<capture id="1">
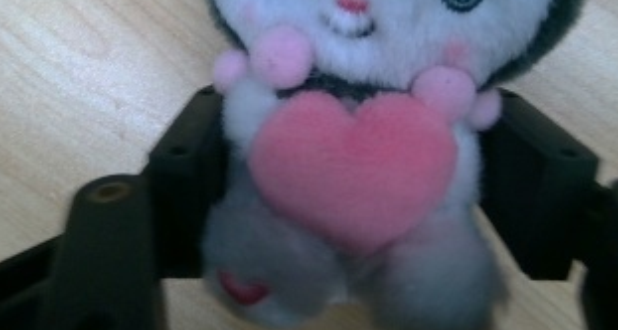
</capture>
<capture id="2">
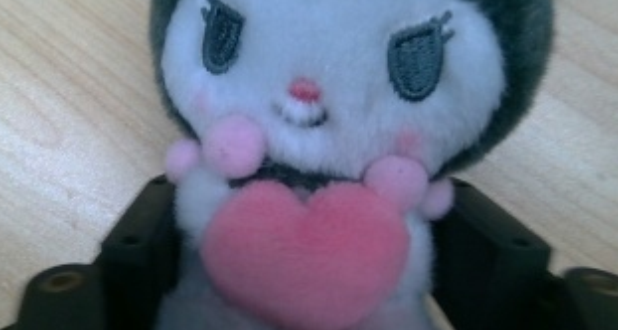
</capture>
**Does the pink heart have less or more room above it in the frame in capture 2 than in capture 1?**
more

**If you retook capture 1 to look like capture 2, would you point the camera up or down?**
up

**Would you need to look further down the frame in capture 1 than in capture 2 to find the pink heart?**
no

